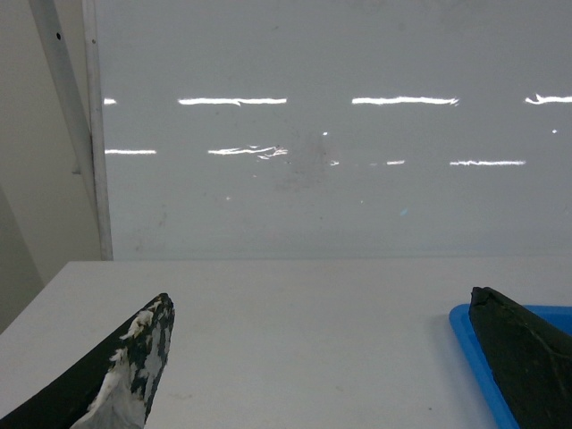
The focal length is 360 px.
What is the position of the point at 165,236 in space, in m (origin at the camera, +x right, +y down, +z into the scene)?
(-0.224, 0.021, 0.619)

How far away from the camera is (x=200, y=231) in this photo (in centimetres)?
61.7

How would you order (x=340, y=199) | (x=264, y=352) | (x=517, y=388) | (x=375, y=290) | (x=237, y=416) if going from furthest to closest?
1. (x=340, y=199)
2. (x=375, y=290)
3. (x=264, y=352)
4. (x=237, y=416)
5. (x=517, y=388)

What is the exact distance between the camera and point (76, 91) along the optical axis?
54.9cm

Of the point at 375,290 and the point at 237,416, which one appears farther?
the point at 375,290

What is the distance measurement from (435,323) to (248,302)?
25.6 centimetres

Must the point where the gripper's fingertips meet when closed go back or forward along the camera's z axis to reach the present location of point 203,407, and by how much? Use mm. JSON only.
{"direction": "forward", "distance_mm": 272}

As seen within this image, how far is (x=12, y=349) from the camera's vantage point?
0.440m

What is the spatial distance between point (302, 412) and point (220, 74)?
0.490m

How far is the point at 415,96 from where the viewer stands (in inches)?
22.65

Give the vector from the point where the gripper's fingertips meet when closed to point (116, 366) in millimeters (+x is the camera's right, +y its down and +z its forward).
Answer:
(-44, 6, -29)

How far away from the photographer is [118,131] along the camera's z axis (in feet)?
1.904

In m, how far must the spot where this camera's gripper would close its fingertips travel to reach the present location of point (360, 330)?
0.390

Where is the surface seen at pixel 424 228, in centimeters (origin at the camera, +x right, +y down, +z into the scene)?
(22.2, 0.7, 62.0)

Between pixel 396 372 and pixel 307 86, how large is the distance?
16.99 inches

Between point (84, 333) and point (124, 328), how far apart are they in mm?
462

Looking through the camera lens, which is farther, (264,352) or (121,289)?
(121,289)

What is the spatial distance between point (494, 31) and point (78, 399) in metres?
0.692

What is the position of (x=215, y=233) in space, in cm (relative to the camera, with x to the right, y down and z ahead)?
(-13.7, 1.6, 61.7)

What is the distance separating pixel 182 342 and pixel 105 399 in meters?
0.411

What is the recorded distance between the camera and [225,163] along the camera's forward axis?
594 mm

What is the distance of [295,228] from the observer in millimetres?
617

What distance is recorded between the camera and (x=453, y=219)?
2.026 ft

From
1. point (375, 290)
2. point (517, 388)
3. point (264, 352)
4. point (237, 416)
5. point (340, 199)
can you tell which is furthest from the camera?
point (340, 199)

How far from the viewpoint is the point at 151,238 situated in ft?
2.032

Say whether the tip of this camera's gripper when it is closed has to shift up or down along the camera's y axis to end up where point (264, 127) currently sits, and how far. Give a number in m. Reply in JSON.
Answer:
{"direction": "up", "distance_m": 0.181}

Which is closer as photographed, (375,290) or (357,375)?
(357,375)
